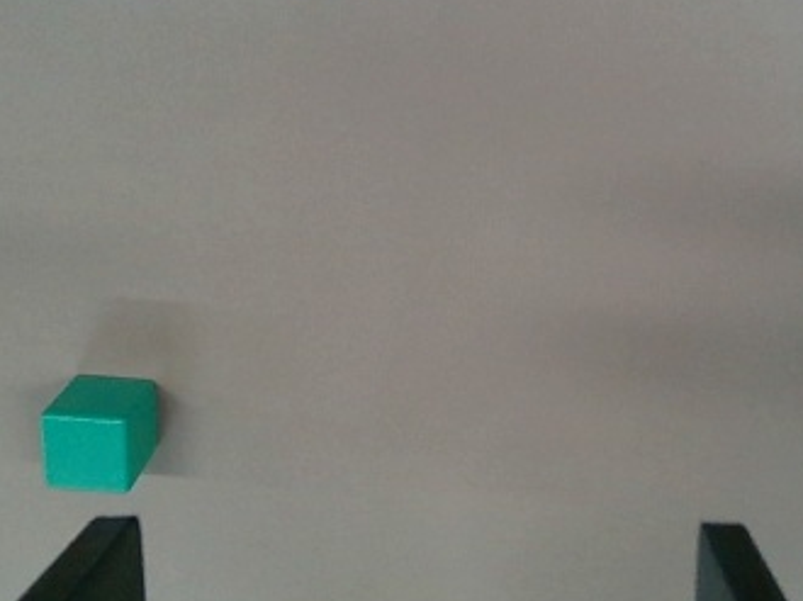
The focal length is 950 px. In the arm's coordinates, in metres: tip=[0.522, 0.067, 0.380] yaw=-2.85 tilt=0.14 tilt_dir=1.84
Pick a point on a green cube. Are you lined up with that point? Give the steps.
Green cube: pixel (100, 424)
Spot straight below the gripper: (468, 136)
Gap right in the image ≈ -0.212 m
Gap up in the image ≈ -0.156 m
Image right, in the arm's axes = (cos(yaw), sin(yaw)) = (cos(-2.85), sin(-2.85)) = (-0.958, -0.287)
Image up, in the arm's axes = (-sin(yaw), cos(yaw)) = (0.287, -0.958)
Move = gap right × image right + gap up × image up = -0.212 × (-0.958, -0.287) + (-0.156) × (0.287, -0.958) = (0.158, 0.210) m
New position = tip + move = (0.522, 0.067) + (0.158, 0.210) = (0.680, 0.277) m
Length of the move = √(0.158² + 0.210²) = 0.263 m
Lined up (within 0.02 m)? 0.263 ≥ 0.02, so no
